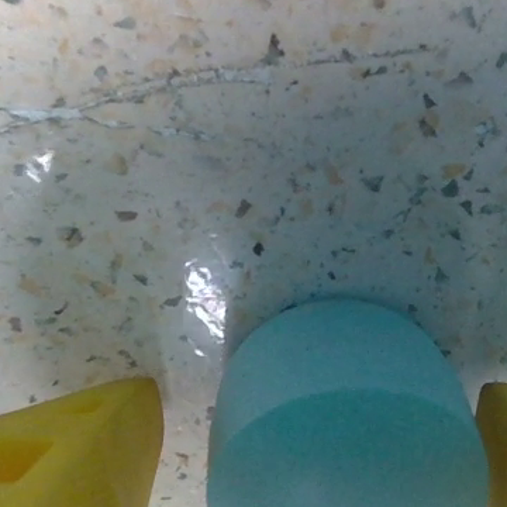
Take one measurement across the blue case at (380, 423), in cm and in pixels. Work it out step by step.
Physical size ≈ 3.4 cm
Edge pixels: (213, 423), (475, 423)
Size in the image = 475 - 213 = 262 px
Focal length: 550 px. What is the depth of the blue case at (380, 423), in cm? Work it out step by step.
Depth = focal length * physical size / size in the image = 550 * 3.4 / 262 = 7.1 cm
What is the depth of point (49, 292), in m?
0.086
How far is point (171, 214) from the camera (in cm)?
8.2
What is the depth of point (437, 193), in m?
0.084
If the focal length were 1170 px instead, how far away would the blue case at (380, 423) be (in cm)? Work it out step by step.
Depth = focal length * physical size / size in the image = 1170 * 3.4 / 262 = 15.2 cm
